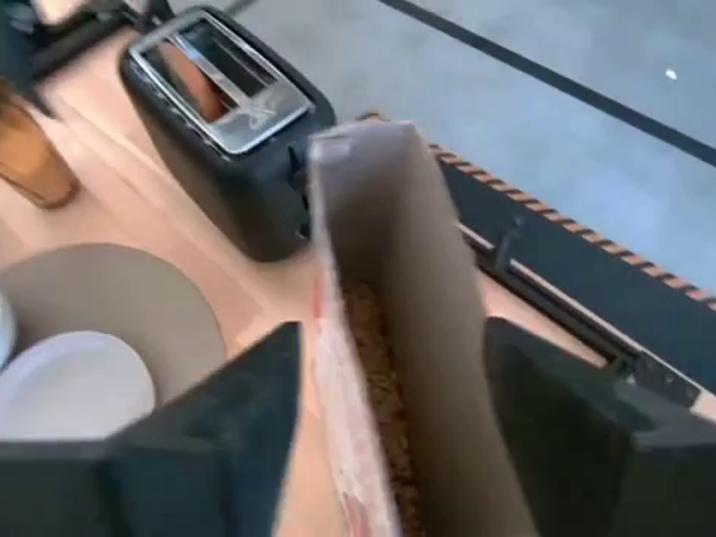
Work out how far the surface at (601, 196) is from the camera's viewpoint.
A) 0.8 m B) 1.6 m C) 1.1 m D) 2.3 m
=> B
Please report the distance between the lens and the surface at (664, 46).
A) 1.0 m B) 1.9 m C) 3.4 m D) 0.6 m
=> B
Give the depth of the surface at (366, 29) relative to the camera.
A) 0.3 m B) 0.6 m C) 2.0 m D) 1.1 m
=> C
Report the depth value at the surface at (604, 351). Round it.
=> 0.5 m
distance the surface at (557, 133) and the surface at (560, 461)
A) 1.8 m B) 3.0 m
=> A
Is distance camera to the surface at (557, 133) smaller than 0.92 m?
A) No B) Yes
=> A
